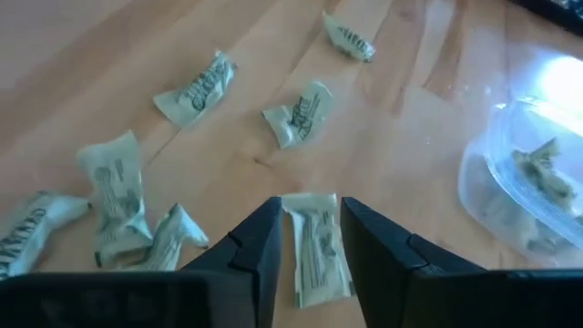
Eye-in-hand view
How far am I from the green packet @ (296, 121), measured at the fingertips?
8.9 cm

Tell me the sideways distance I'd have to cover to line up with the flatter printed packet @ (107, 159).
Left: 9.5 cm

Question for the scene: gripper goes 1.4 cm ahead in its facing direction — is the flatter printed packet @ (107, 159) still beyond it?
Yes

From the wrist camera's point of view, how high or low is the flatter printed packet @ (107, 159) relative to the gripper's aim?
Up: 0.9 cm

